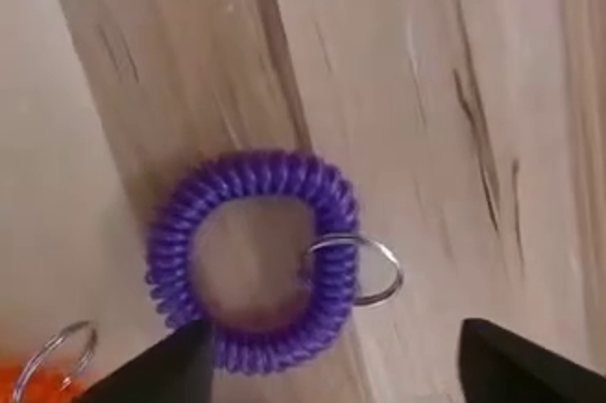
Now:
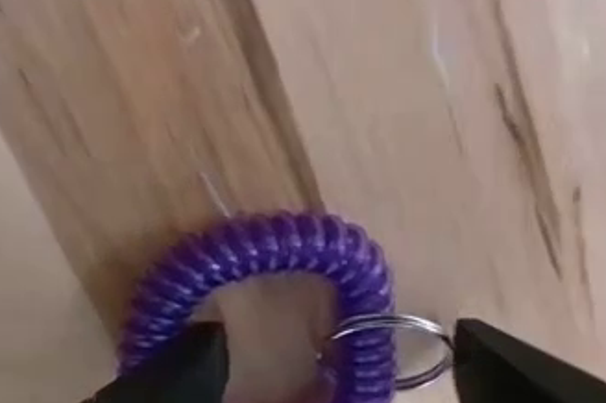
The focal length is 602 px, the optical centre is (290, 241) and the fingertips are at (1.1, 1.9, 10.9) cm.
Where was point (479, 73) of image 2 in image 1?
[442, 59]
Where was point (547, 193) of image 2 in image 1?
[490, 161]
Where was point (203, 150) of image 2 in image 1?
[226, 97]
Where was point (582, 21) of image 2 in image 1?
[527, 27]
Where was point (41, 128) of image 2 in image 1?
[110, 71]
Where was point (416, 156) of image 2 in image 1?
[387, 118]
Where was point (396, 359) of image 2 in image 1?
[357, 273]
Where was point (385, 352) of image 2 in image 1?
[349, 266]
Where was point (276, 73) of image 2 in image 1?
[285, 44]
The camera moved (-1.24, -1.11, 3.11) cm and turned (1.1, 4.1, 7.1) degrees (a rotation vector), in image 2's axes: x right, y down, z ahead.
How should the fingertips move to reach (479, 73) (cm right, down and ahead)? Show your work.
Match in image 1: (442, 59)
Lens distortion: small
Without the rotation = (442, 59) rotated by (-1.1, -4.1, -7.1) degrees = (374, 60)
Parallax in x = 374 - 479 = -105 px
Pixels from centre = 374 - 290 = 84 px
Depth = (focal length * move right - pixels from centre * move ahead) / parallax = (602 * (-1.24) - 84 * 3.11) / (-105) = (-746.48 - 261.24) / (-105) = -1007.72 / (-105) = 9.6 cm
Right of the camera = (x - centre x) * depth / focal length = (479 - 290) * 9.6 / 602 = 3.0 cm
Down from the camera = (y - centre y) * depth / focal length = (73 - 241) * 9.6 / 602 = -2.7 cm
Offset = (right, down, depth) - fingertips = (3.0, -2.7, 9.6) - (1.1, 1.9, 10.9) = (1.9, -4.6, -1.3) cm
Is that point where the fingertips would close? no
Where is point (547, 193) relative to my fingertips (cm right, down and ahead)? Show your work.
Match in image 1: (490, 161)
Lens distortion: small
Without the rotation = (490, 161) rotated by (-1.1, -4.1, -7.1) degrees = (432, 153)
Parallax in x = 432 - 547 = -115 px
Pixels from centre = 432 - 290 = 142 px
Depth = (focal length * move right - pixels from centre * move ahead) / parallax = (602 * (-1.24) - 142 * 3.11) / (-115) = (-746.48 - 441.62) / (-115) = -1188.1 / (-115) = 10.3 cm
Right of the camera = (x - centre x) * depth / focal length = (547 - 290) * 10.3 / 602 = 4.4 cm
Down from the camera = (y - centre y) * depth / focal length = (193 - 241) * 10.3 / 602 = -0.8 cm
Offset = (right, down, depth) - fingertips = (4.4, -0.8, 10.3) - (1.1, 1.9, 10.9) = (3.3, -2.7, -0.6) cm
Is that point where the fingertips would close? no
